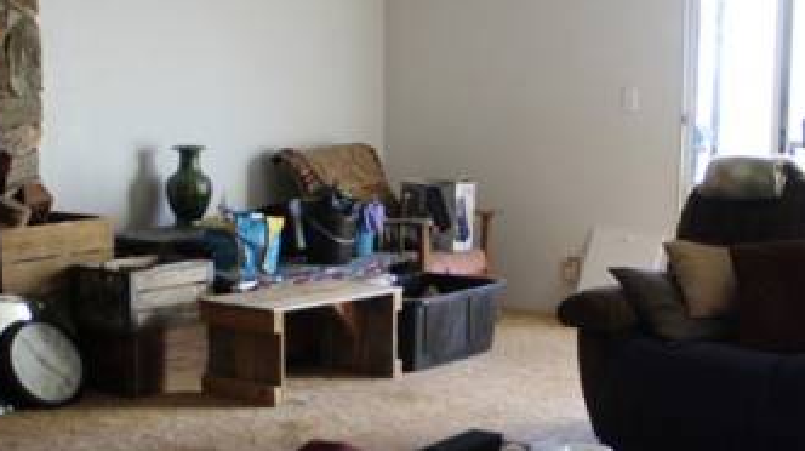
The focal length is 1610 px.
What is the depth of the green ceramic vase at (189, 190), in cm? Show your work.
Endpoints: (189, 144), (189, 226)
Physical size ~ 34.5 cm
Apparent size = 226 - 144 = 82 px
Depth = focal length * physical size / apparent size = 1610 * 34.5 / 82 = 677.4 cm
